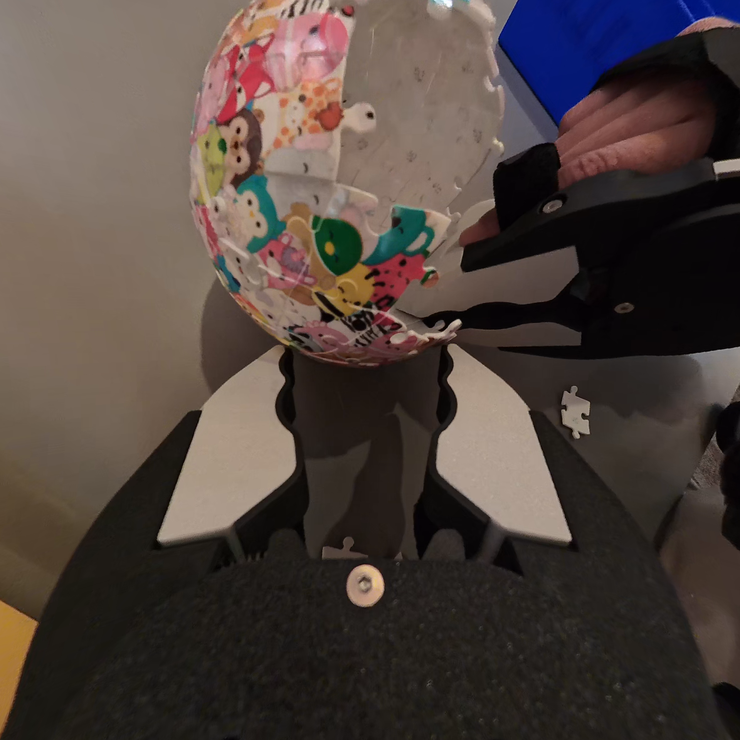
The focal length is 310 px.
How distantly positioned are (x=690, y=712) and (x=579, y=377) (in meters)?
0.25

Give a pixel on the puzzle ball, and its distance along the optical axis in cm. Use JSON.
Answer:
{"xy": [296, 192], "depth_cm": 7.0}

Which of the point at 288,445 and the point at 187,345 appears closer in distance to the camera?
the point at 288,445

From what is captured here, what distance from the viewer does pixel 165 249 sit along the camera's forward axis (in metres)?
0.16

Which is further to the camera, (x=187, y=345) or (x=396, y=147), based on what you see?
(x=187, y=345)

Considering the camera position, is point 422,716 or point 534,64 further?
point 534,64

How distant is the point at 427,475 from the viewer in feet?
0.24

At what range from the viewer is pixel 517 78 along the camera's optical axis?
312 millimetres

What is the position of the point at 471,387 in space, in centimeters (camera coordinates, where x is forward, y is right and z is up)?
(9.9, 3.2, -0.6)

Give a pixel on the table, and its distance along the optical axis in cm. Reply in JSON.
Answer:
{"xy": [100, 240], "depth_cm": 15.4}

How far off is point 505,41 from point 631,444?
0.40 metres

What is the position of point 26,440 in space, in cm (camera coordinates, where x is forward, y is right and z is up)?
(12.9, -14.2, -2.9)

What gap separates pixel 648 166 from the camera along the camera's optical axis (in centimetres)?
10.3

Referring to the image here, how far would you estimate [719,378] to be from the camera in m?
0.33

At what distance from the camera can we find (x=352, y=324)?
9.1 centimetres

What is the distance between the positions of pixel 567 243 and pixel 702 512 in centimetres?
27.8

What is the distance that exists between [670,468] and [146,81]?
0.47m

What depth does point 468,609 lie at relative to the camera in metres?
0.05

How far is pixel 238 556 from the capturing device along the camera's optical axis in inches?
2.49
